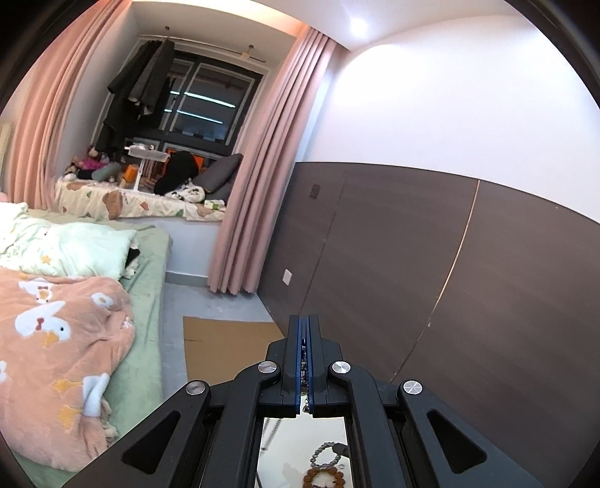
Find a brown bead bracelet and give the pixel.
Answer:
(323, 478)

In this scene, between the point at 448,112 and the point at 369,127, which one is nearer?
the point at 448,112

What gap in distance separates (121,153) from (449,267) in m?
2.693

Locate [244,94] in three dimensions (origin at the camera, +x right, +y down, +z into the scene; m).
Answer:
(-0.688, -1.992, 2.168)

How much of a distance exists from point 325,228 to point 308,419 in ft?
3.452

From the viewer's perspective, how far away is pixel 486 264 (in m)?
0.570

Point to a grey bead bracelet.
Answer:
(322, 452)

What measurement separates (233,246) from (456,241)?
1.428m

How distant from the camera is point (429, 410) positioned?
0.053 m

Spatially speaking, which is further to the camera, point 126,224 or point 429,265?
point 126,224

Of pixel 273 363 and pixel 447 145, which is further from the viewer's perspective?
pixel 447 145

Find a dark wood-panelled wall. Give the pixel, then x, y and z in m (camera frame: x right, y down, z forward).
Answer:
[412,263], at (0.429, 0.009, 0.824)

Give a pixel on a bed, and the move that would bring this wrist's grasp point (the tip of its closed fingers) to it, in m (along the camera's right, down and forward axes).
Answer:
(146, 308), offset (-0.517, 0.123, 0.501)

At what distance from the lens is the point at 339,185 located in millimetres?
1273

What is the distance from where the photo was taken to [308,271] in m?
1.412

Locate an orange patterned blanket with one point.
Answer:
(56,338)

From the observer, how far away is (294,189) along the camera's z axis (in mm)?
1721

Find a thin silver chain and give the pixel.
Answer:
(304, 373)

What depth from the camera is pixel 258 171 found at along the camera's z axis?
1544 mm

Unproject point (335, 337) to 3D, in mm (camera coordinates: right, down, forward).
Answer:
(170, 389, 1121)

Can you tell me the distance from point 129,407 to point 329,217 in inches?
49.69

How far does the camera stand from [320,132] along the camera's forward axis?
5.266 ft

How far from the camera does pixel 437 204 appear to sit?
0.752 metres
